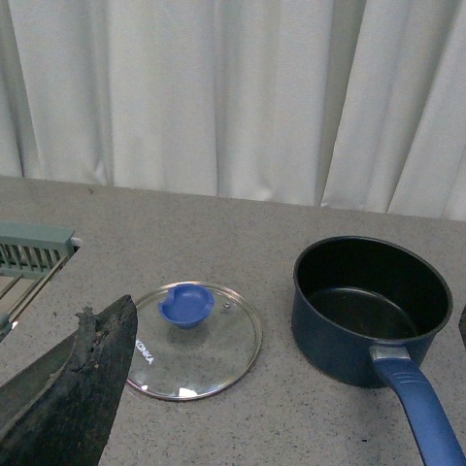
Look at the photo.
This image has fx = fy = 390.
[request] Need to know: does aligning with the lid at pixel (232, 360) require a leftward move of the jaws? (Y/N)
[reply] Y
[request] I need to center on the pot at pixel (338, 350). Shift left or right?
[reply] right
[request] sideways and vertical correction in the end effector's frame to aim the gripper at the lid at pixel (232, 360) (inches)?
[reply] 1.6 to the left, 10.2 down
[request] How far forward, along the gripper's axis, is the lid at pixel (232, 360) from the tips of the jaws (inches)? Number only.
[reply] 8.7
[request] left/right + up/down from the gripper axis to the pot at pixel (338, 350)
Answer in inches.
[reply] 2.6 to the right, 8.5 down
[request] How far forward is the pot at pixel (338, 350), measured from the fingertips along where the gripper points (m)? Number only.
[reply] 0.193
